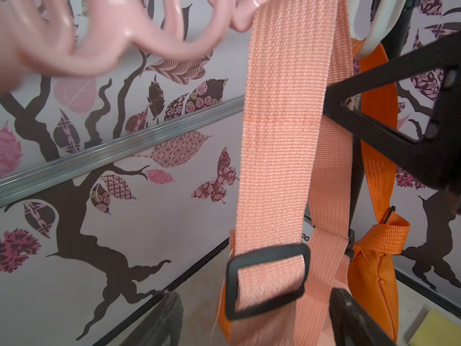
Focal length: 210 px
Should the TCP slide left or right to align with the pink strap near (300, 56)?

right

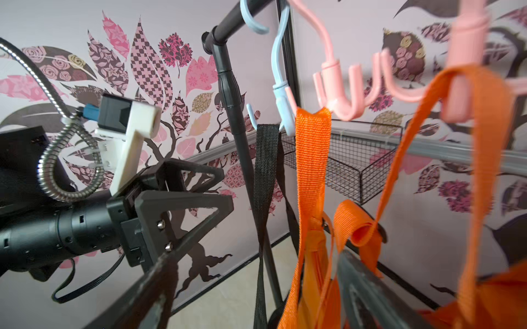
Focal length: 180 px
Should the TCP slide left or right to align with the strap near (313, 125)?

right

